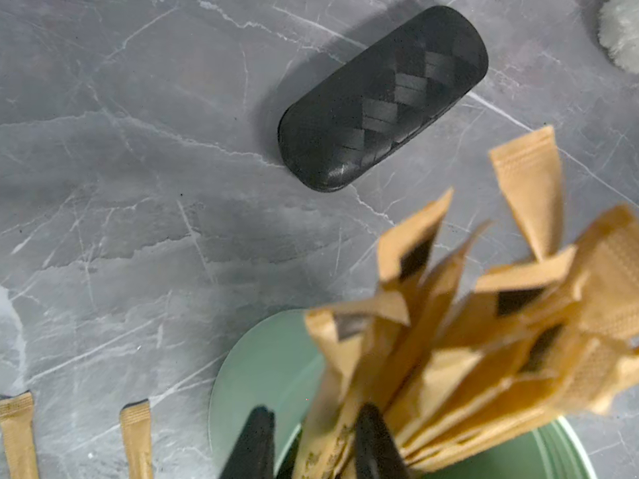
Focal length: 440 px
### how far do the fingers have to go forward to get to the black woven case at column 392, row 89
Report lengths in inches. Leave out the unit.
8.0

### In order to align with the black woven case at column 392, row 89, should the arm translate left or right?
right

